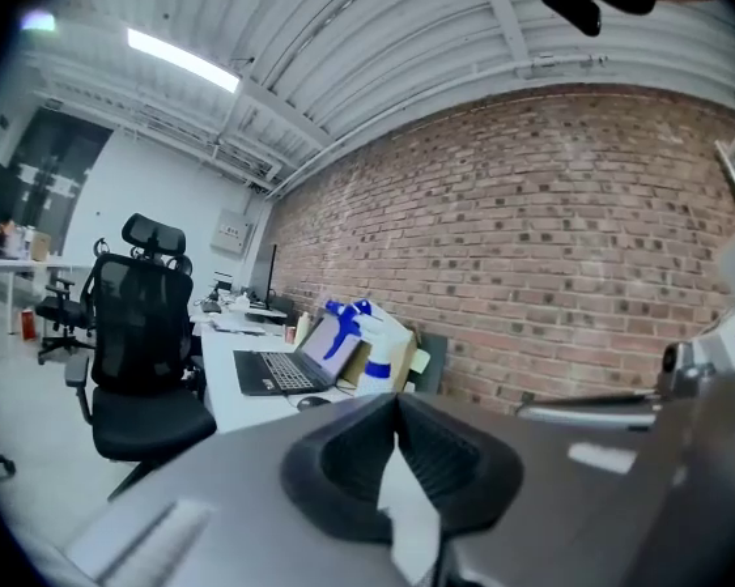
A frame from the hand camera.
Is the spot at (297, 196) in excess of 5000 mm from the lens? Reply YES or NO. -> NO
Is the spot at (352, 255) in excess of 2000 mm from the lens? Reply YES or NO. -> NO
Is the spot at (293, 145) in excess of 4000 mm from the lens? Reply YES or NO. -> NO
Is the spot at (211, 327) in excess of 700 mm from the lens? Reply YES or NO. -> YES
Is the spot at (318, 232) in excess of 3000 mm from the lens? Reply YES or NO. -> NO
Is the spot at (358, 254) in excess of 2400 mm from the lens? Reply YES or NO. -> NO
